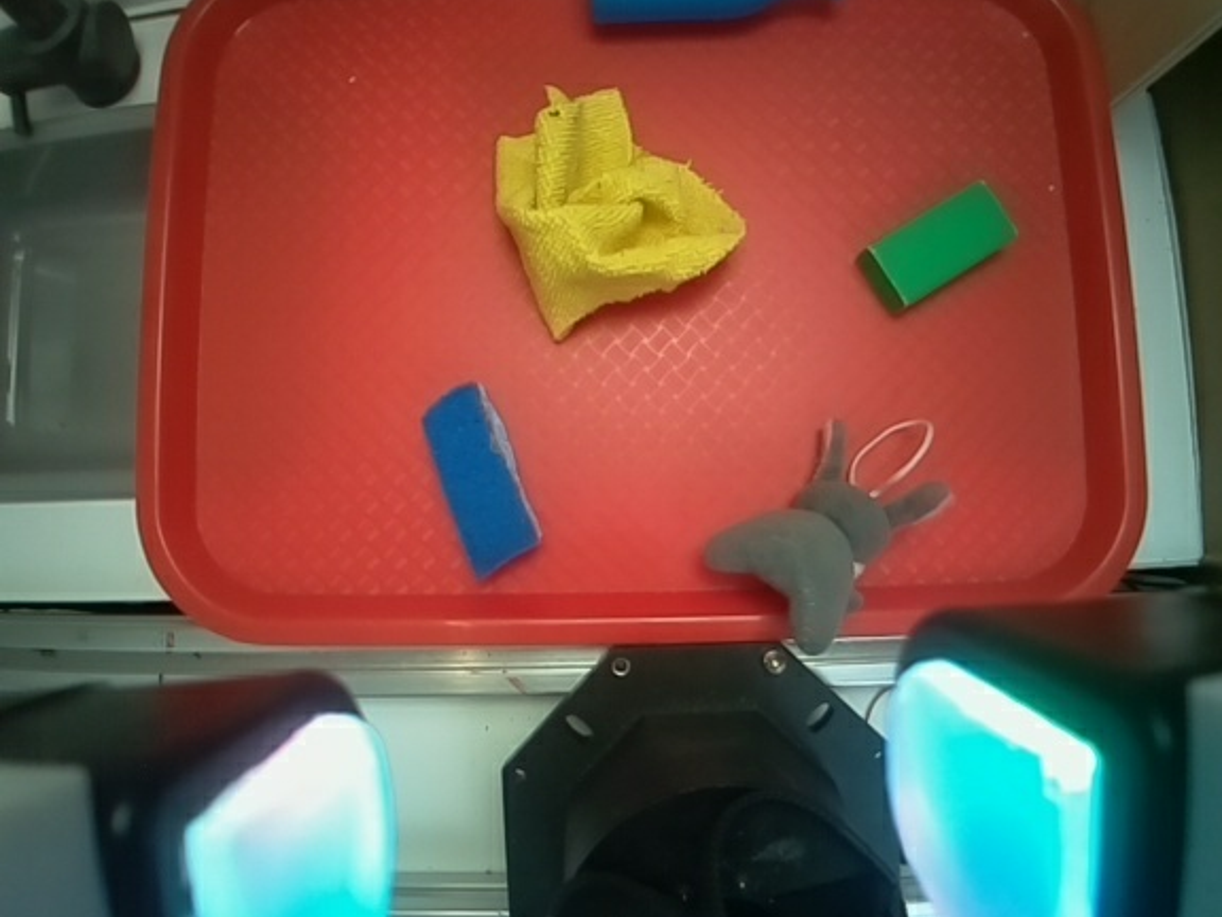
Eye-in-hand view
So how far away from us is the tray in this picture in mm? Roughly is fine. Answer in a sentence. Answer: The tray sits 299 millimeters from the camera.
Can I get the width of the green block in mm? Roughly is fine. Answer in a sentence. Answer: The green block measures 30 millimeters across.
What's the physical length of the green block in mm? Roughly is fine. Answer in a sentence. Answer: The object referred to as the green block is roughly 65 millimeters long.
